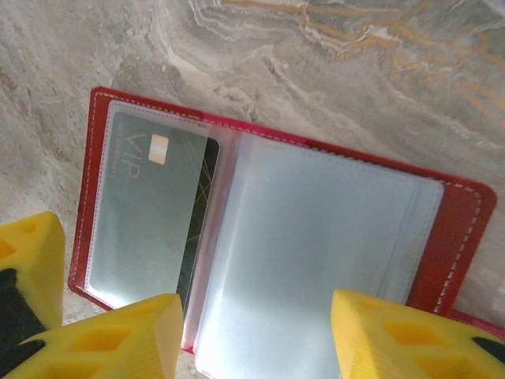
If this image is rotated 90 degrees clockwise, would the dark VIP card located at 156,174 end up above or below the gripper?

above

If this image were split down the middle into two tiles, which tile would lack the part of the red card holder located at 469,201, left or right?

left

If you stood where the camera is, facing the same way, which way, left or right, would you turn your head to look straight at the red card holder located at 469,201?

right

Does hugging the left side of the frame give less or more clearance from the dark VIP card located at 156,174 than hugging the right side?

less

